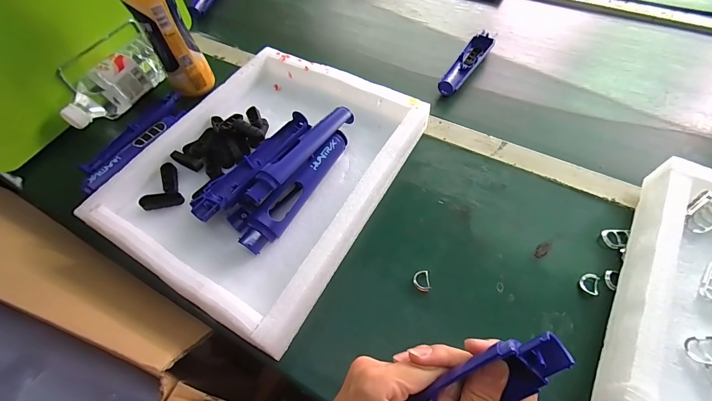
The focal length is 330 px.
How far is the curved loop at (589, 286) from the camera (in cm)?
34.5
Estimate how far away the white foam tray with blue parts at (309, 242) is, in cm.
41.8
